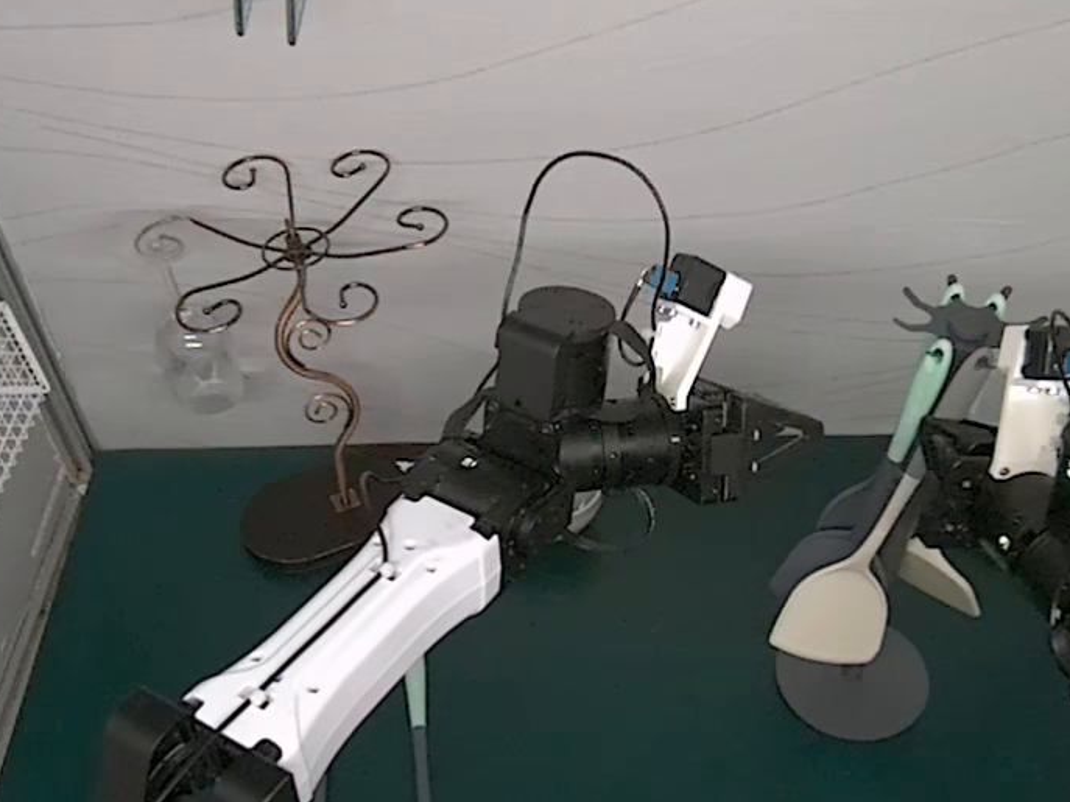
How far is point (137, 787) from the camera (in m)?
0.507
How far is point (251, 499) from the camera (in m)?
1.154
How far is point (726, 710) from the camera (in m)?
1.026
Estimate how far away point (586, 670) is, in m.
1.049
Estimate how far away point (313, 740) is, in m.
0.525
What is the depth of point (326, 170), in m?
1.004
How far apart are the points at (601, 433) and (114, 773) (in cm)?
33.6
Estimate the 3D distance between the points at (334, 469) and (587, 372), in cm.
54.2
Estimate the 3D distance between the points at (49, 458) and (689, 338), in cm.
82.9
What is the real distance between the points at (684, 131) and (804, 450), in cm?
39.0
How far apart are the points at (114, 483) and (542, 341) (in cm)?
75.5
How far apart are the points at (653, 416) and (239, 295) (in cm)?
37.8
